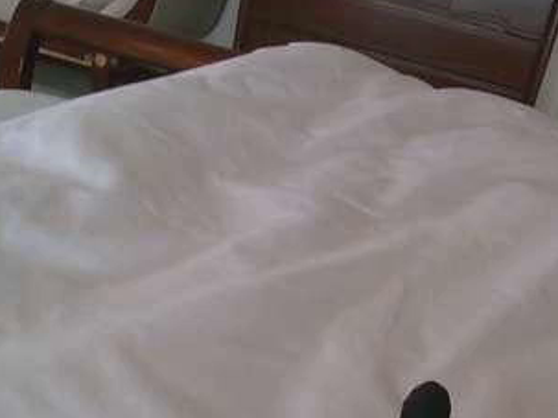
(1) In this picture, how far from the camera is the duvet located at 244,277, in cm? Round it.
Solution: Around 39 centimetres.
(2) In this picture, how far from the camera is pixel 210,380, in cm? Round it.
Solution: Around 29 centimetres.
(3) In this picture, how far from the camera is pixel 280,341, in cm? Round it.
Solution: Around 33 centimetres.
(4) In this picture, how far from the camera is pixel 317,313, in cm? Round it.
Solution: Around 37 centimetres.
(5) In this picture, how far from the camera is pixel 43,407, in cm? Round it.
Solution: Around 26 centimetres.
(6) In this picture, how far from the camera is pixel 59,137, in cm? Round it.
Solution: Around 52 centimetres.
